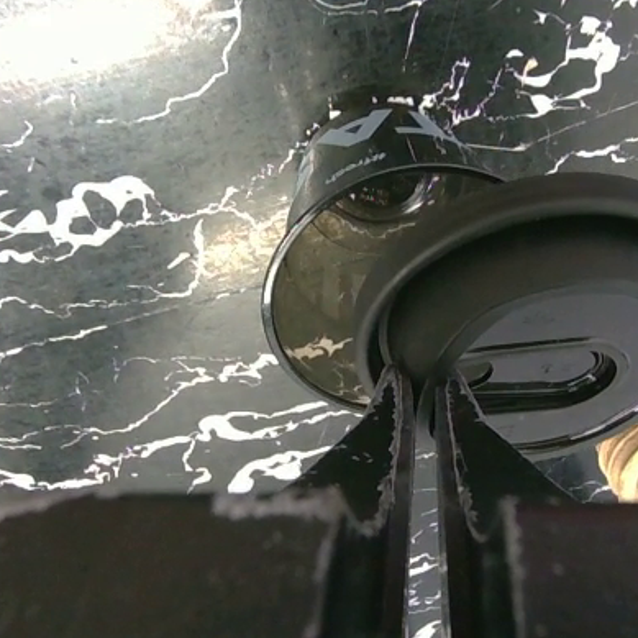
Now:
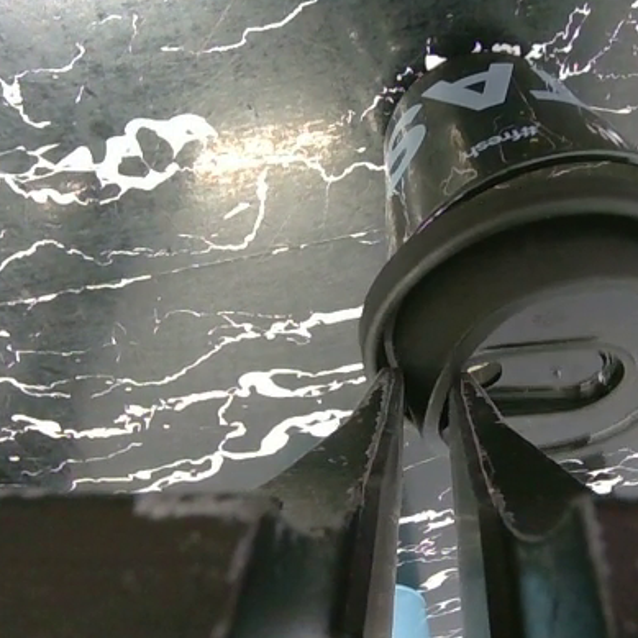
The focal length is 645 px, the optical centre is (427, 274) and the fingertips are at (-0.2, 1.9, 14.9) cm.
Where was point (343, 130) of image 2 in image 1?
[265, 181]
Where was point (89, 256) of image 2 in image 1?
[49, 310]
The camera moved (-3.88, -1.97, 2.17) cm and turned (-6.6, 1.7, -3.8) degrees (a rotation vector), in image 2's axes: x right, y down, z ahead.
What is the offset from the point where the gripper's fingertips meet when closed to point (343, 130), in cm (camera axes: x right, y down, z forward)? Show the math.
Same point in image 1: (265, 181)
Lens distortion: small
With the camera's turn undone = (265, 181) rotated by (6.6, -1.7, 3.8) degrees = (249, 91)
Parallax in x = 249 − 343 = -94 px
Pixels from centre = 249 − 427 = -178 px
Depth = (focal length × move right − pixels from centre × move ahead) ÷ parallax = (645 × (-3.88) − (-178) × 2.17) ÷ (-94) = (-2502.6 − (-386.26)) ÷ (-94) = -2116.34 ÷ (-94) = 22.5 cm
Right of the camera = (x − centre x) × depth ÷ focal length = (343 − 427) × 22.5 ÷ 645 = -2.9 cm
Down from the camera = (y − centre y) × depth ÷ focal length = (130 − 274) × 22.5 ÷ 645 = -5.0 cm
Offset = (right, down, depth) − fingertips = (-2.9, -5.0, 22.5) − (-0.2, 1.9, 14.9) = (-2.7, -6.9, 7.6) cm
Between the fingers? no
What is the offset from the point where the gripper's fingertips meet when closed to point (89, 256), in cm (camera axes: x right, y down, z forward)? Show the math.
Same point in image 1: (49, 310)
Lens distortion: small
With the camera's turn undone = (49, 310) rotated by (6.6, -1.7, 3.8) degrees = (23, 209)
Parallax in x = 23 − 89 = -66 px
Pixels from centre = 23 − 427 = -404 px
Depth = (focal length × move right − pixels from centre × move ahead) ÷ parallax = (645 × (-3.88) − (-404) × 2.17) ÷ (-66) = (-2502.6 − (-876.68)) ÷ (-66) = -1625.92 ÷ (-66) = 24.6 cm
Right of the camera ≈ -13.1 cm
Down from the camera ≈ -0.7 cm
Offset = (right, down, depth) − fingertips = (-13.1, -0.7, 24.6) − (-0.2, 1.9, 14.9) = (-12.9, -2.6, 9.7) cm
Between the fingers? no
